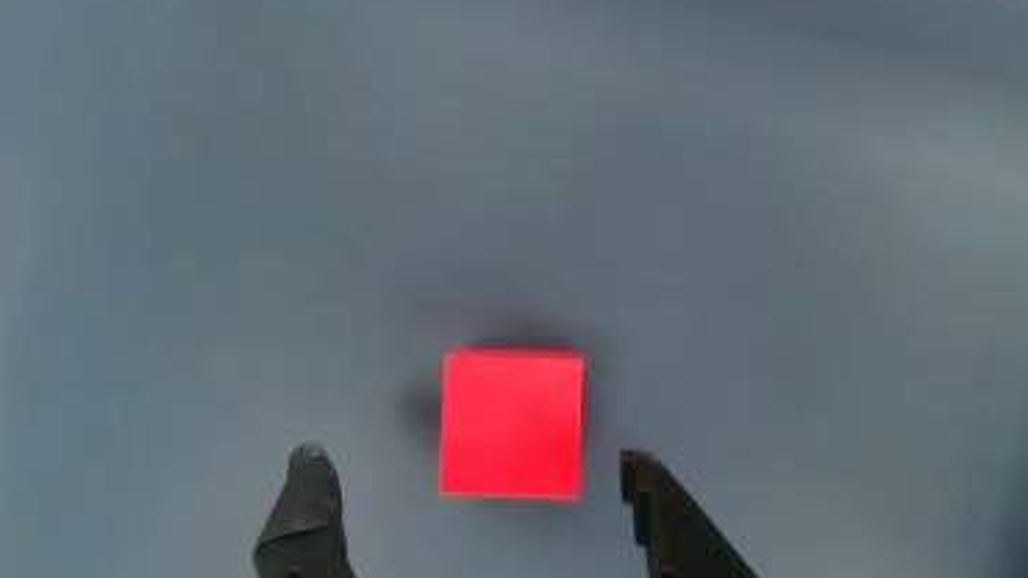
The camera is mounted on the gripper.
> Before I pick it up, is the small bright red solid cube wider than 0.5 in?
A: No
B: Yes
B
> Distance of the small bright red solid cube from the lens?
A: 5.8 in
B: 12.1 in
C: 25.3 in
A
